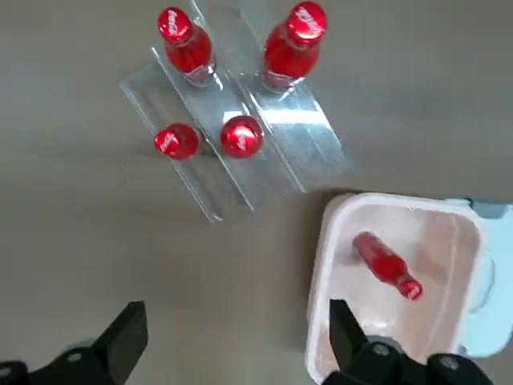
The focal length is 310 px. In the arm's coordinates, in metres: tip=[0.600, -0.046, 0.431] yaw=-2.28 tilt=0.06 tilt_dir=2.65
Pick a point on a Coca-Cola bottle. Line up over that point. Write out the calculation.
Coca-Cola bottle: at (291, 51)
Where the gripper would land: (250, 182)
Error right in the picture ≈ 0.039 m
Error up in the picture ≈ 0.152 m
Picture right, in the arm's axes = (cos(yaw), sin(yaw)) = (cos(-2.28), sin(-2.28)) = (-0.651, -0.759)
Picture up, in the arm's axes = (-sin(yaw), cos(yaw)) = (0.759, -0.651)
Move = error right × picture right + error up × picture up = 0.039 × (-0.651, -0.759) + 0.152 × (0.759, -0.651) = (0.090, -0.129) m
Target = tip + move = (0.600, -0.046) + (0.090, -0.129) = (0.690, -0.175) m
Length of the move = √(0.090² + (-0.129)²) = 0.157 m
Lined up already (within 0.02 m)? 0.157 ≥ 0.02, so no
